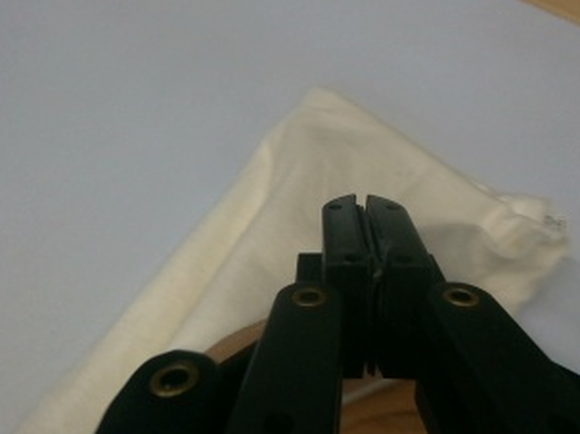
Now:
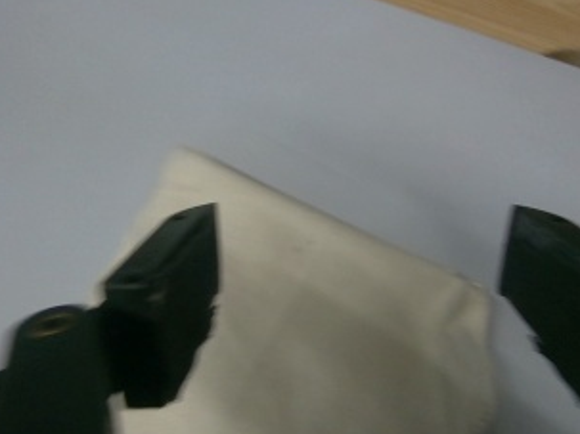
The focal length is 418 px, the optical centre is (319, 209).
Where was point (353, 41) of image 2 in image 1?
[465, 14]
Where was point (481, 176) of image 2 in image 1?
[575, 137]
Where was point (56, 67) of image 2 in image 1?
[199, 2]
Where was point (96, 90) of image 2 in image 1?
[236, 26]
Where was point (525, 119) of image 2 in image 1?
out of view
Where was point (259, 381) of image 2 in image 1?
hidden
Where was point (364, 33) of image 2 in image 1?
[475, 9]
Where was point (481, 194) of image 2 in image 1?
[574, 150]
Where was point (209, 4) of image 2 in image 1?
out of view
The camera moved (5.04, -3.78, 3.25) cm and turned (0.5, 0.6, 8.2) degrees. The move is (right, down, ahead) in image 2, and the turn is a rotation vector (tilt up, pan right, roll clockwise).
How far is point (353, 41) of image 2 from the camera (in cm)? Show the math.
Same point in image 1: (465, 14)
Lens distortion: small
Without the rotation = (465, 14) rotated by (-0.5, -0.6, -8.2) degrees = (431, 1)
Parallax in x = 431 - 353 = 78 px
Pixels from centre = 431 - 319 = 112 px
Depth = (focal length * move right - pixels from centre * move ahead) / parallax = (418 * 5.04 - 112 * 3.25) / 78 = (2106.72 - 364) / 78 = 1742.72 / 78 = 22.3 cm
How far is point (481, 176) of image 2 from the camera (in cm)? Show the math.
Same point in image 1: (575, 137)
Lens distortion: small
Without the rotation = (575, 137) rotated by (-0.5, -0.6, -8.2) degrees = (556, 106)
Parallax in x = 556 - 481 = 75 px
Pixels from centre = 556 - 319 = 237 px
Depth = (focal length * move right - pixels from centre * move ahead) / parallax = (418 * 5.04 - 237 * 3.25) / 75 = (2106.72 - 770.25) / 75 = 1336.47 / 75 = 17.8 cm
